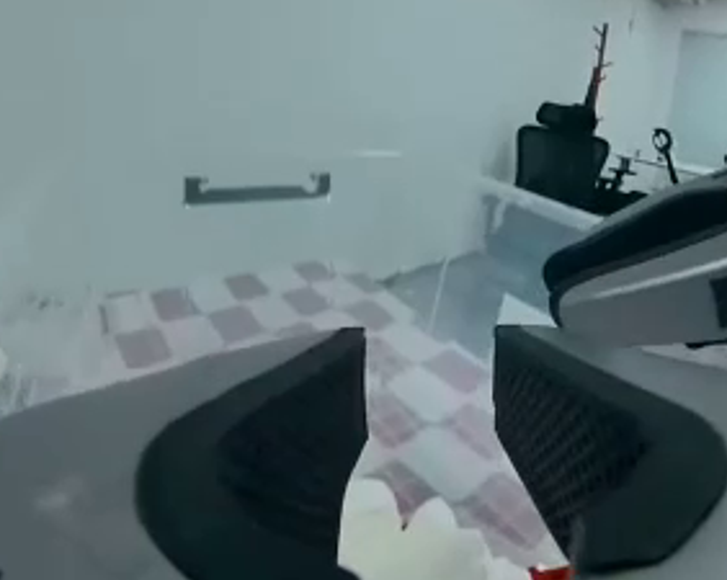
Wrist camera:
depth difference (the surface at (694, 81) farther than the surface at (349, 117)): 5ft
the surface at (565, 34) depth: 7ft
distance between the surface at (653, 39) and the surface at (661, 331): 17ft
farther one between the surface at (661, 331) and the surface at (622, 248): the surface at (622, 248)
direct distance the surface at (349, 117)–the surface at (694, 81): 15ft
the surface at (573, 300)-the surface at (653, 39) closer to camera: the surface at (573, 300)
